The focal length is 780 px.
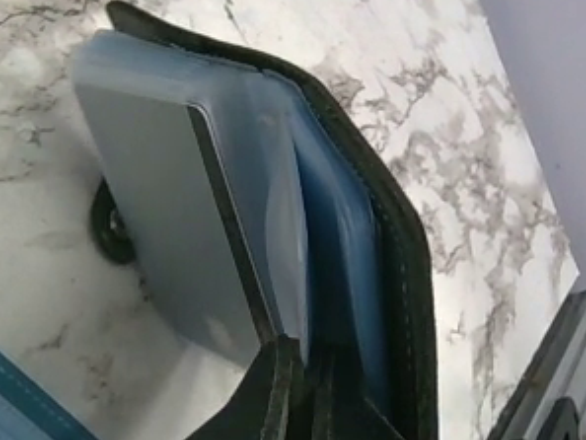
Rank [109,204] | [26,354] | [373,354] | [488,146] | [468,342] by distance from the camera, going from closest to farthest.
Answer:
[373,354] < [26,354] < [109,204] < [468,342] < [488,146]

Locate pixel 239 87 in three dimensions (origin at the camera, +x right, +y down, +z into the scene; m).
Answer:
(-0.010, -0.025, 0.151)

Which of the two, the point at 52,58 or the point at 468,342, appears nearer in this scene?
the point at 52,58

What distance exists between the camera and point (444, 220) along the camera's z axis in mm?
465

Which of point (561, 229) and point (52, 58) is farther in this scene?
point (561, 229)

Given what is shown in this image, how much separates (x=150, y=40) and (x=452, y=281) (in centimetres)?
30.3

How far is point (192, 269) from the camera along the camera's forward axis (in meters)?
0.203

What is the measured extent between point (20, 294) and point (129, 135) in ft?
0.197

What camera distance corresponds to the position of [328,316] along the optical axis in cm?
13.5

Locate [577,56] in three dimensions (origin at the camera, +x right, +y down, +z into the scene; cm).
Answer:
(24.9, -14.3, 66.8)

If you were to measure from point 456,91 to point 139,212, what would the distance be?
0.392 metres

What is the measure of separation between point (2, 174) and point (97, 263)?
3.7cm

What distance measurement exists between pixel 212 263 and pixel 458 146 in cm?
36.1

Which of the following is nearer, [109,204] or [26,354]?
[26,354]

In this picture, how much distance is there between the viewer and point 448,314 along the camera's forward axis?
430mm

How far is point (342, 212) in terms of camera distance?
126 mm

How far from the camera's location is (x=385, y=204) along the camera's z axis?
4.91 inches

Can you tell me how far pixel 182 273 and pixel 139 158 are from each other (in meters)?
0.037

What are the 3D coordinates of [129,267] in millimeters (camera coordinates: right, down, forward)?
(-51, 15, 245)

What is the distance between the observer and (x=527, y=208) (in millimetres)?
613

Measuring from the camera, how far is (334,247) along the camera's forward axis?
0.129m

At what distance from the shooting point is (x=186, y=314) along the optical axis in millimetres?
229

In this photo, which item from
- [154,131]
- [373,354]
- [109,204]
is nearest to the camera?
[373,354]
